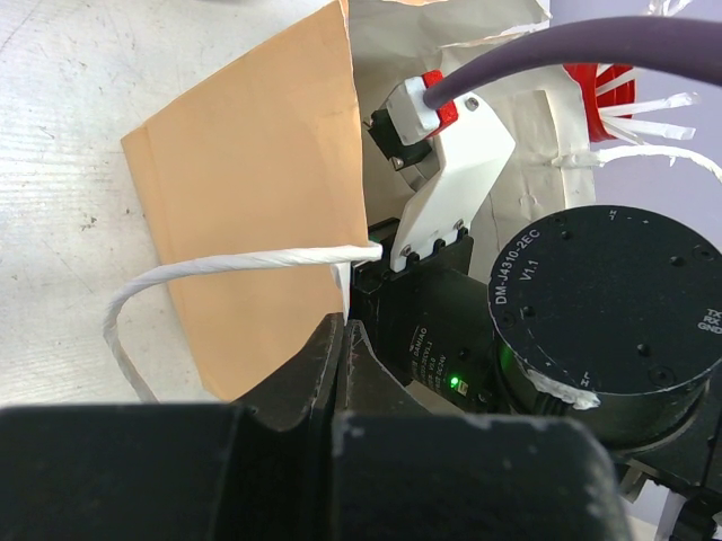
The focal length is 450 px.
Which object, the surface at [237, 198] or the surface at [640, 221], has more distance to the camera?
surface at [237, 198]
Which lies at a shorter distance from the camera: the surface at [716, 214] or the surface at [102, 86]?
surface at [102, 86]
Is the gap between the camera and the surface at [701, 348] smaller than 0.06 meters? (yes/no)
no
